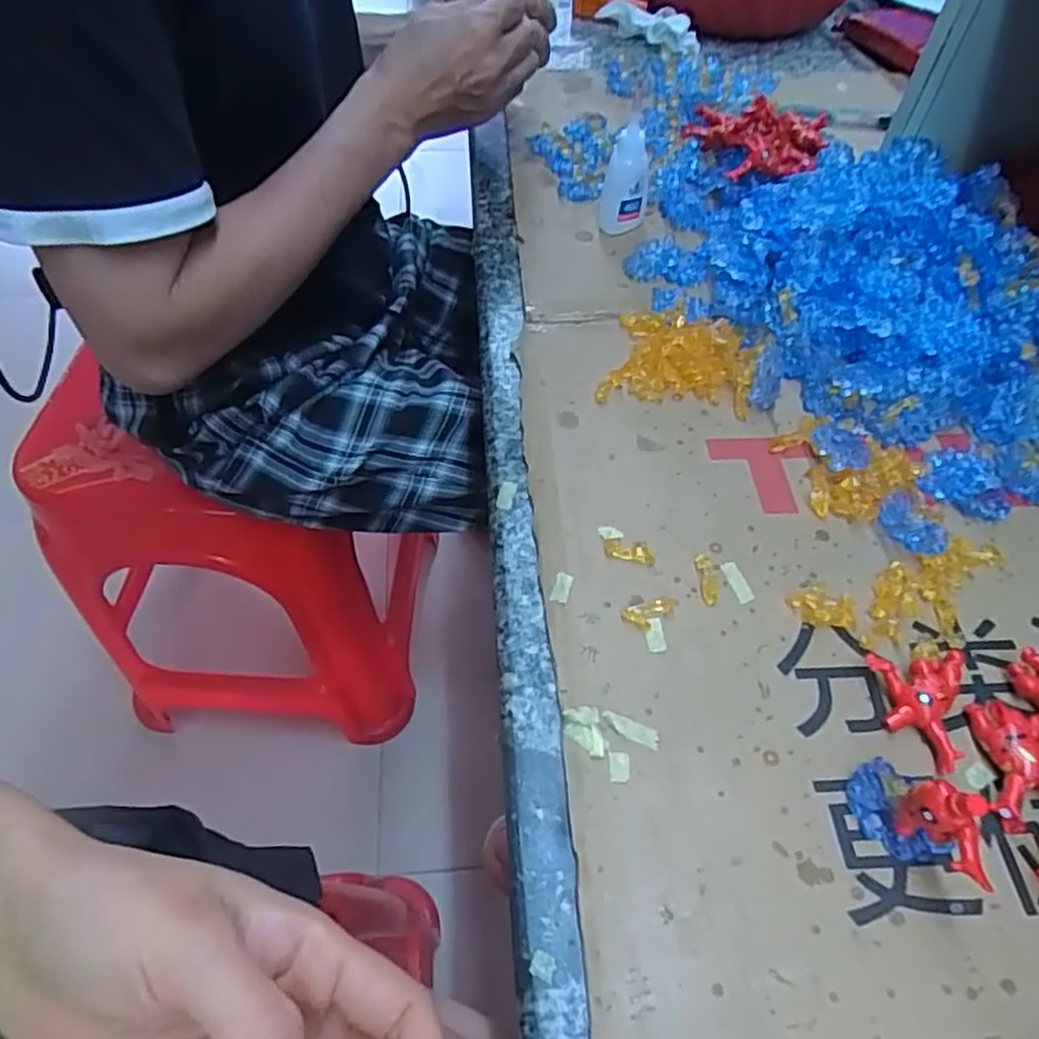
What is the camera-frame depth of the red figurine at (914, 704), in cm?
28.5
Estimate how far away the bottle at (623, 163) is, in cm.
45.0
